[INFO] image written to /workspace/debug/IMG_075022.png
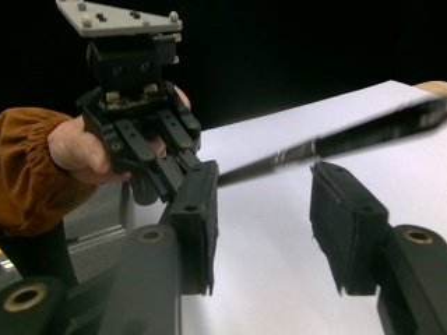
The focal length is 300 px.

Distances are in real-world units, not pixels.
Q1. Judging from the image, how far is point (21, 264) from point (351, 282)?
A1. Looks like 19.9 inches.

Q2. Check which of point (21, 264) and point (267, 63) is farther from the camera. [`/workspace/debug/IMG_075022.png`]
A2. The farther one is point (267, 63).

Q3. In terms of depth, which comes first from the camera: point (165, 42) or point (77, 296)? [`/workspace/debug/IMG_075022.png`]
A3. Point (77, 296), by the look of it.

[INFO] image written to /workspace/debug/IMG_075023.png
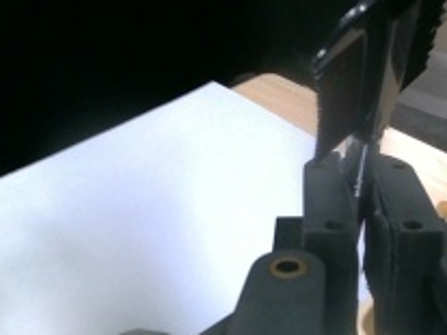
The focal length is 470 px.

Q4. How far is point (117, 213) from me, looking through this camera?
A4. The camera is 20.6 inches from point (117, 213).

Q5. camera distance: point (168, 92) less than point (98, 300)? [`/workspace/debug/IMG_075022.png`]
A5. No

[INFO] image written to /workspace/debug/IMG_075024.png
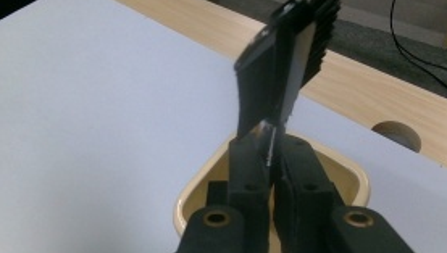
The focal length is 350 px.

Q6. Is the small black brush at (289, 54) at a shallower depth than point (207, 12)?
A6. Yes

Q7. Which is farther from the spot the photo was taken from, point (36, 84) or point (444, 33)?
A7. Point (444, 33).

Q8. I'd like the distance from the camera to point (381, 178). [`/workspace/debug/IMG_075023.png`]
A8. Approximately 3.6 inches.

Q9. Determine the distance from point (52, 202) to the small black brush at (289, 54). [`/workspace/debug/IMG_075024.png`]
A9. I get 11.9 inches.

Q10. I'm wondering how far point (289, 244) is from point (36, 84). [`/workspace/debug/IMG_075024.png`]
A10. Estimated: 16.8 inches.

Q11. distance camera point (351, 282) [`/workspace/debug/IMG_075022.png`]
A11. 2.9 inches from the camera.

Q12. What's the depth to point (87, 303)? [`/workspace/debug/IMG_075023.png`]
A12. 17.0 inches.

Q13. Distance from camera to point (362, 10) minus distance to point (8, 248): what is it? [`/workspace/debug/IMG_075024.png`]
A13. Point (362, 10) is farther by 49.2 inches.

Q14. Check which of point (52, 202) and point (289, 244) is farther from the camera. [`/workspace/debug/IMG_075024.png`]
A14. point (52, 202)

